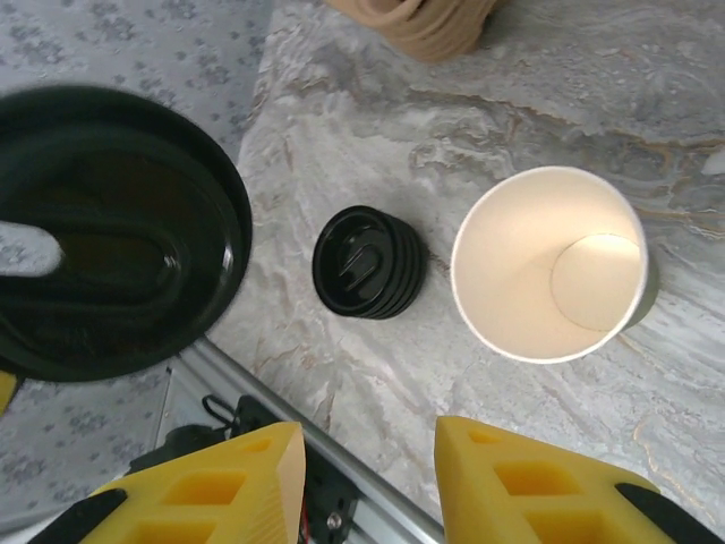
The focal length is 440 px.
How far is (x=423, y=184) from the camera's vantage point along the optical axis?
15.11 inches

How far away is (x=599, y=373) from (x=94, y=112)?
290mm

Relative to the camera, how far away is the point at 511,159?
0.330m

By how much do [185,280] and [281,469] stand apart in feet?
0.251

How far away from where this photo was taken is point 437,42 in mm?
307

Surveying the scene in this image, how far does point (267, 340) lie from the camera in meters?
0.513

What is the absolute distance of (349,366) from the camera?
42.1 cm

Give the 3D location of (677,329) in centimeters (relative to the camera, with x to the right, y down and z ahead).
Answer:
(17.9, 3.2, 25.0)

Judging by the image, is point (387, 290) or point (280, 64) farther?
point (280, 64)

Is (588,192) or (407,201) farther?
(407,201)

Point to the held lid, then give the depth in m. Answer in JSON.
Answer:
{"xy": [108, 234], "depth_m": 0.118}

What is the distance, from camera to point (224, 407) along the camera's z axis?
54.5cm

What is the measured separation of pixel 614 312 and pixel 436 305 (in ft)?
0.430

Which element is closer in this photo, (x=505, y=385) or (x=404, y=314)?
(x=505, y=385)

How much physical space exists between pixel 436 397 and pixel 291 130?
1.140 feet

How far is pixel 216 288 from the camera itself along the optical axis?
138 millimetres

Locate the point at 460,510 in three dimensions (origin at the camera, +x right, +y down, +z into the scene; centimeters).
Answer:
(1.6, 4.0, 7.3)

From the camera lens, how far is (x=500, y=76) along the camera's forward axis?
1.124 ft
